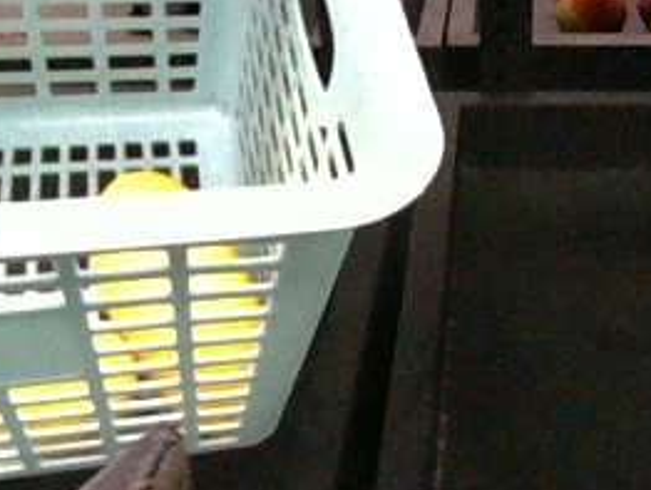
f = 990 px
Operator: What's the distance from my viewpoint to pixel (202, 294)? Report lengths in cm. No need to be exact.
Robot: 28
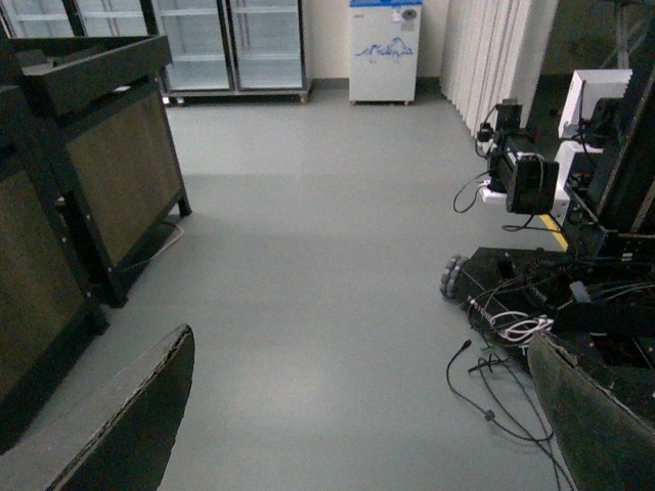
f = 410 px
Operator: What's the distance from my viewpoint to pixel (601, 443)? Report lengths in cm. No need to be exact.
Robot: 8
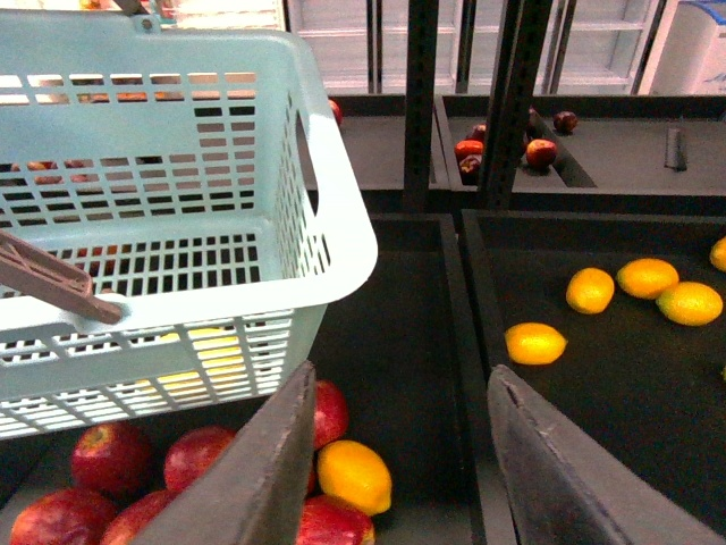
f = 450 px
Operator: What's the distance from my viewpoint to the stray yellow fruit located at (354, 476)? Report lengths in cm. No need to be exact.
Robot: 44
